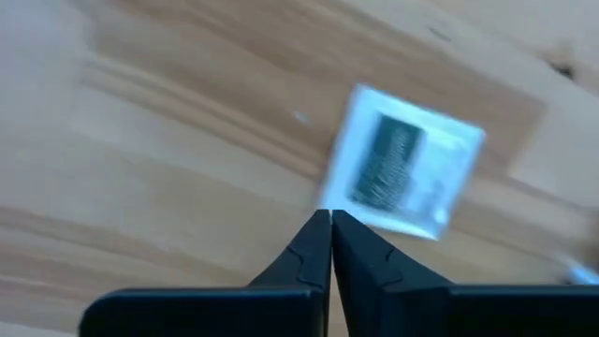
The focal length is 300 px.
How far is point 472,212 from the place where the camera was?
0.130 m

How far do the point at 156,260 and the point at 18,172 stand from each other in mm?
56

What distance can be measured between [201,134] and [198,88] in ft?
0.051

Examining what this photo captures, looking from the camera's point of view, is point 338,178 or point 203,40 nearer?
point 203,40

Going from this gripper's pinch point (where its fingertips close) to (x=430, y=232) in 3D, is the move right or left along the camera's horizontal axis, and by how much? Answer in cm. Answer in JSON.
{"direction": "right", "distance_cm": 4.4}

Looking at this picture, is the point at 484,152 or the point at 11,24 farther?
the point at 484,152

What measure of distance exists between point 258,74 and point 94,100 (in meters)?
0.054

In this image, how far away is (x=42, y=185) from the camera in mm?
105

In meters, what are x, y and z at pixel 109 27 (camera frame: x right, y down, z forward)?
(-0.059, -0.043, 0.092)

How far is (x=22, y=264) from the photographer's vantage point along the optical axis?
11.3 cm

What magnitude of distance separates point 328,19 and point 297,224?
75mm

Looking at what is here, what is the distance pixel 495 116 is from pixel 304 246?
0.310ft

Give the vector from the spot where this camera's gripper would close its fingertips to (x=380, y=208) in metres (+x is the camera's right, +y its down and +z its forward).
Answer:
(0.021, -0.002, 0.015)

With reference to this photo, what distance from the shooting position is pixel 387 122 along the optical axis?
0.113 m

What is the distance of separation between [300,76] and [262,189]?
4.3 cm

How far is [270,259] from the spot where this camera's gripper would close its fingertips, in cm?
3.4

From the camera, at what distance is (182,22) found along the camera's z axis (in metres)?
0.094

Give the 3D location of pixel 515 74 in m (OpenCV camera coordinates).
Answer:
(0.080, -0.036, 0.113)

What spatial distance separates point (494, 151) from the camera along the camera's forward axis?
4.82 inches

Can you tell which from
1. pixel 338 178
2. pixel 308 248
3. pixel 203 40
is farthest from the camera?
pixel 338 178

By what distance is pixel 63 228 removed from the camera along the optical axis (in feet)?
0.364

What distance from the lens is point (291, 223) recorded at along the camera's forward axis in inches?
4.75

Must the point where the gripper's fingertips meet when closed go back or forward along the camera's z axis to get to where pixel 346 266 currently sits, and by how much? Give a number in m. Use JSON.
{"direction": "back", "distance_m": 0.027}

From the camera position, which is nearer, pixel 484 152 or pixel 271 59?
pixel 271 59

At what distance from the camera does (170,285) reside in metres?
0.123

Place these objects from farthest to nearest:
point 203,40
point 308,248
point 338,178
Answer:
point 338,178, point 203,40, point 308,248

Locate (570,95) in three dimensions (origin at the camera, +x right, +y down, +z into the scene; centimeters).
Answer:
(10.6, -2.9, 11.9)
